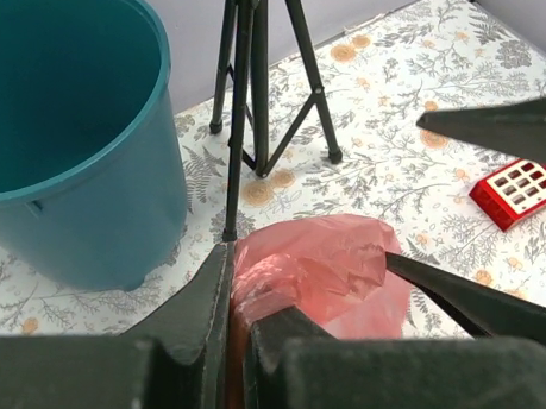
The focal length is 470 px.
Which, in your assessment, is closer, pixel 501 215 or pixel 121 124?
pixel 121 124

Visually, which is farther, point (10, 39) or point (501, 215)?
point (501, 215)

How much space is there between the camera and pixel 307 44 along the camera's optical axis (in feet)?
1.458

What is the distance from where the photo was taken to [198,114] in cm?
68.5

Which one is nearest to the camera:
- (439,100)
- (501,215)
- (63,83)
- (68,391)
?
(68,391)

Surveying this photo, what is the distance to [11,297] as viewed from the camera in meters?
0.543

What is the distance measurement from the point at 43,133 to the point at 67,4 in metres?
0.162

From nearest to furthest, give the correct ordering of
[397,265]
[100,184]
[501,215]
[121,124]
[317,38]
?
[397,265] → [100,184] → [121,124] → [501,215] → [317,38]

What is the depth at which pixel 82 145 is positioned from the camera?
1.851ft

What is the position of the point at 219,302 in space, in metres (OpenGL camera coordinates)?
(-0.011, -0.021, -0.098)

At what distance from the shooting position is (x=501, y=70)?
28.71 inches

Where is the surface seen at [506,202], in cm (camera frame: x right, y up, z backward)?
(27.8, 0.2, -57.6)

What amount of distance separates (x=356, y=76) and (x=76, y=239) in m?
0.500

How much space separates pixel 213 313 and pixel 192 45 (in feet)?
1.917

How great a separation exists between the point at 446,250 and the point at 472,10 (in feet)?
1.498

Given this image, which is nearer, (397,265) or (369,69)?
(397,265)

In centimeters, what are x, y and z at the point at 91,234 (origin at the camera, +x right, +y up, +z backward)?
(-15.7, -2.6, -39.2)

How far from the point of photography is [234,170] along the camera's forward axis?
1.602 ft

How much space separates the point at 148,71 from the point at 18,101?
6.34 inches

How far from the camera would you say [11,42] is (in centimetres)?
44.1

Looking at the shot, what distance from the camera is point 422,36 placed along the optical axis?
76.7cm

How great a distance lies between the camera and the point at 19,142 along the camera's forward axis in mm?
505

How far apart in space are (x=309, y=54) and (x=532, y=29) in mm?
526
